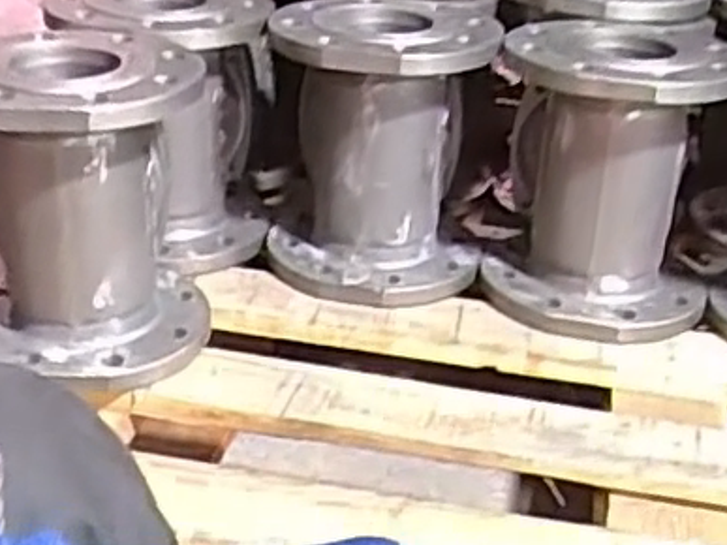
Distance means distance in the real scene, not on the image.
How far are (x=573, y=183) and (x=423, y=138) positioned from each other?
0.414 ft

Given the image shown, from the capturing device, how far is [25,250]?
82.9 cm

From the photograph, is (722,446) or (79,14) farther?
(79,14)

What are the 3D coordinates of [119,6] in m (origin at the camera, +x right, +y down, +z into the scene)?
(-0.196, -0.213, 0.910)

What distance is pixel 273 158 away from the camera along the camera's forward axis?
3.796ft

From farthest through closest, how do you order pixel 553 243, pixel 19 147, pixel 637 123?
pixel 553 243, pixel 637 123, pixel 19 147

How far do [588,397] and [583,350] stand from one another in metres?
0.05

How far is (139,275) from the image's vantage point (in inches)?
32.95

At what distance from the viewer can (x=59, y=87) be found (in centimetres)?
75.3

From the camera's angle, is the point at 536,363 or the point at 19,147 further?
the point at 536,363

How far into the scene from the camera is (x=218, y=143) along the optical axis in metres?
1.00

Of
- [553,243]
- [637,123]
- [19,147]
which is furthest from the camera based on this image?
[553,243]

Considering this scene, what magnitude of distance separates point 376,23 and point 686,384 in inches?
14.96

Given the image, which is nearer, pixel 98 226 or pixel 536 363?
pixel 98 226

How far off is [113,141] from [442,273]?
1.062 feet

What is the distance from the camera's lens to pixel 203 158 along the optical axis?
0.99m

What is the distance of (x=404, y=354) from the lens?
0.91m

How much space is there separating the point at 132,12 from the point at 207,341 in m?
0.27

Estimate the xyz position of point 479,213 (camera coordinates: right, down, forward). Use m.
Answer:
(0.117, -0.059, 1.144)

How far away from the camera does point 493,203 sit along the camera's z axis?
115.0 cm

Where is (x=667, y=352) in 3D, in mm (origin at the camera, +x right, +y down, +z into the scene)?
(241, 63, 903)

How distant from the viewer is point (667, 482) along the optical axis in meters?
0.77

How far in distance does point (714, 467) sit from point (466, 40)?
0.37m
